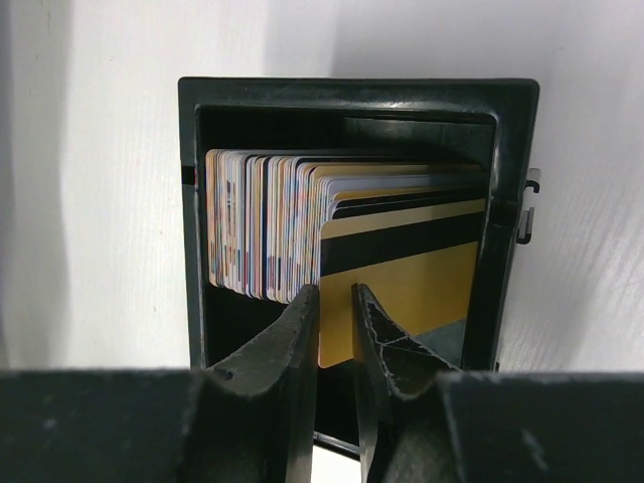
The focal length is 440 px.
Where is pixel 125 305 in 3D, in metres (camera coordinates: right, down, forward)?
(-0.143, 0.047, 0.321)

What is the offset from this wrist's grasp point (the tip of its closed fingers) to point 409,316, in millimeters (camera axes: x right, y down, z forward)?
(26, 9, 3)

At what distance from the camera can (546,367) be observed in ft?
0.644

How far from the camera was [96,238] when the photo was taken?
0.318 meters

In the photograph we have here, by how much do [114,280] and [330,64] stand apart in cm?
22.1

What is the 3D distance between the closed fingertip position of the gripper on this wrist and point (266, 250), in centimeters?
2.8

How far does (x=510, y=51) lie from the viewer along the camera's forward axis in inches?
6.88

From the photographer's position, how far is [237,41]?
23.0 centimetres

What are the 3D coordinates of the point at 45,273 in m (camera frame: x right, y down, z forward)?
(-0.221, 0.025, 0.356)

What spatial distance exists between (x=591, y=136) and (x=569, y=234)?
0.041m

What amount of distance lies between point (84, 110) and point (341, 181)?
0.241 metres

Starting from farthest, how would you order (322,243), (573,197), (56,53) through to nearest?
(56,53) → (573,197) → (322,243)

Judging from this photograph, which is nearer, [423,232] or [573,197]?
[423,232]

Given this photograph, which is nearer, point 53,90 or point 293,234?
point 293,234

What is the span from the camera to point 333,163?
140mm

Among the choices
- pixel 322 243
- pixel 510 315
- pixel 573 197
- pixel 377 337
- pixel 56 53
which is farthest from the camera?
pixel 56 53

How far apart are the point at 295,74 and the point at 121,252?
0.180 meters

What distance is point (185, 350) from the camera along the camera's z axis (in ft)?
0.991

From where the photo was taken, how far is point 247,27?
226 millimetres

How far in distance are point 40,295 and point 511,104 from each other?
387mm

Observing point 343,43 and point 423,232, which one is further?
point 343,43

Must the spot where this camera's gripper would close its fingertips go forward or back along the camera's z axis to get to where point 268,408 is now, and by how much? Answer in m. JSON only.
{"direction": "back", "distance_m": 0.102}

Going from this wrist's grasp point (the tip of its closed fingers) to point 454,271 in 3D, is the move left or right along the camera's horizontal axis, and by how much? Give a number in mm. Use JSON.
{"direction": "right", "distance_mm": 44}

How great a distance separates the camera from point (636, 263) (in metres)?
0.171

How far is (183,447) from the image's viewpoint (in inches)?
1.25

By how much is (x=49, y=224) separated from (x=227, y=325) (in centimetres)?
23.2

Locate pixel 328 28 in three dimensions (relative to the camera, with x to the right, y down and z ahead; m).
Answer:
(0.003, -0.101, 0.207)
